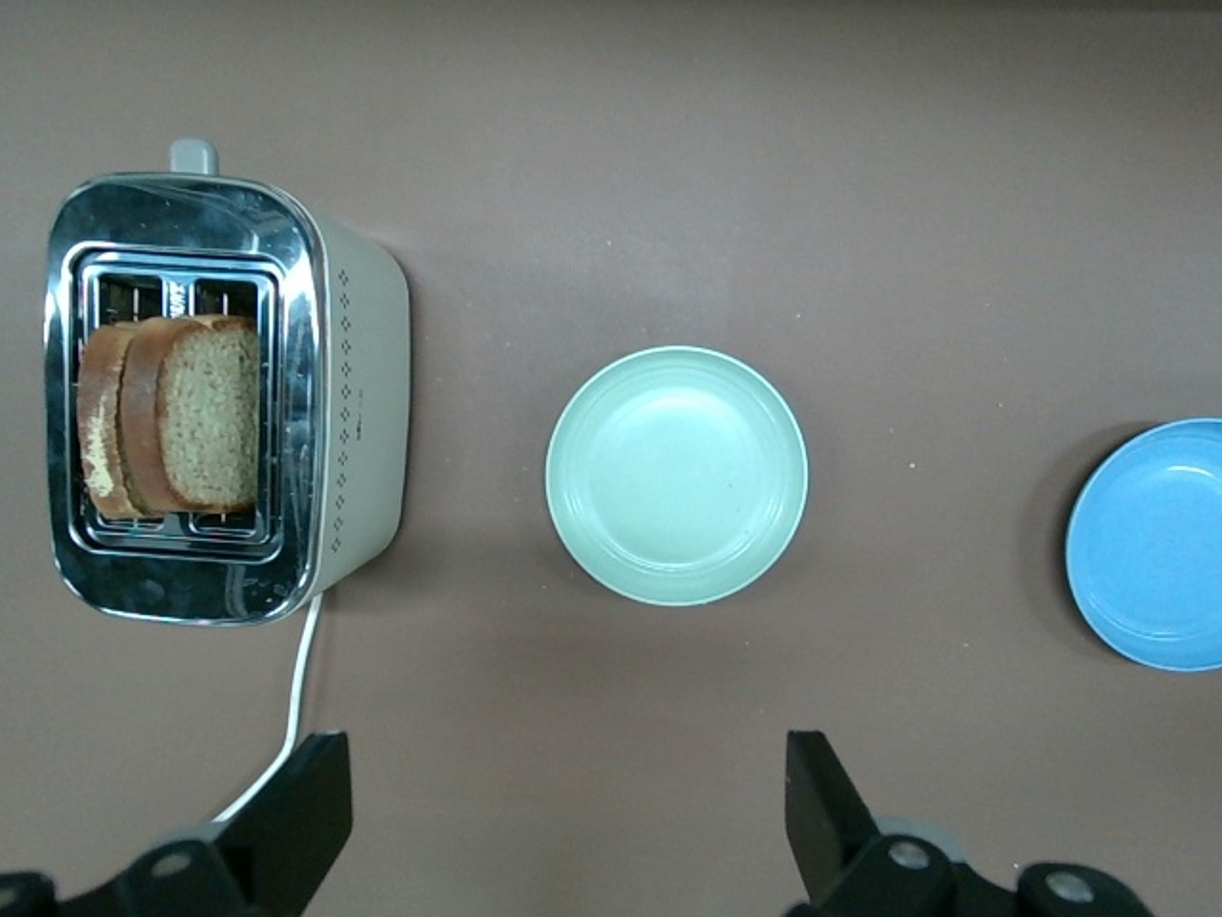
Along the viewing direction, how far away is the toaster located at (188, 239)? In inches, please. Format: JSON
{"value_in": 15.4}
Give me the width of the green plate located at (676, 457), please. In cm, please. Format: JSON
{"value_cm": 19.8}
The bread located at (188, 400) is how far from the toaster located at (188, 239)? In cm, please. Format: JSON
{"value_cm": 8.9}
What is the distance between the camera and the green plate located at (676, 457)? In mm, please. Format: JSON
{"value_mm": 579}
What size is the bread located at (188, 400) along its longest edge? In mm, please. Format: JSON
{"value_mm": 101}
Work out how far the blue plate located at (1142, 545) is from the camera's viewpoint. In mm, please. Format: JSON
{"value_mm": 578}
